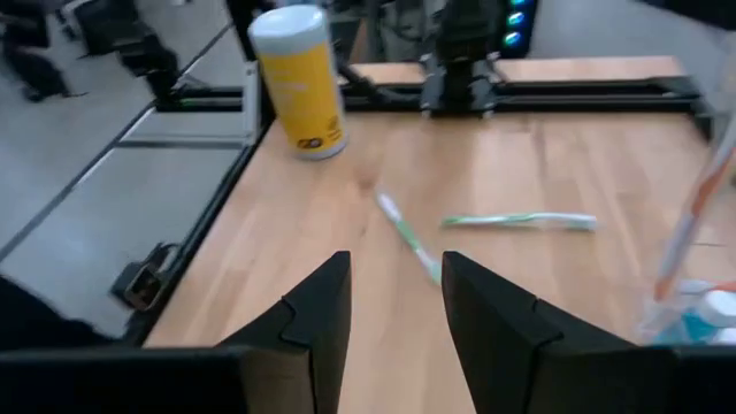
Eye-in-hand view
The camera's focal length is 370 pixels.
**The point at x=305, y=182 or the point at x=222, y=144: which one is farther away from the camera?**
the point at x=222, y=144

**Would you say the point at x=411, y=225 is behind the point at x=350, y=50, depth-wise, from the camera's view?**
no

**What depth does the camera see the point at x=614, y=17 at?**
268.0cm

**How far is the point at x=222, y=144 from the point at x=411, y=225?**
191.5cm

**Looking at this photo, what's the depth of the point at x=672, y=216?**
46.5cm

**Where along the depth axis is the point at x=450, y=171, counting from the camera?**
57.1cm

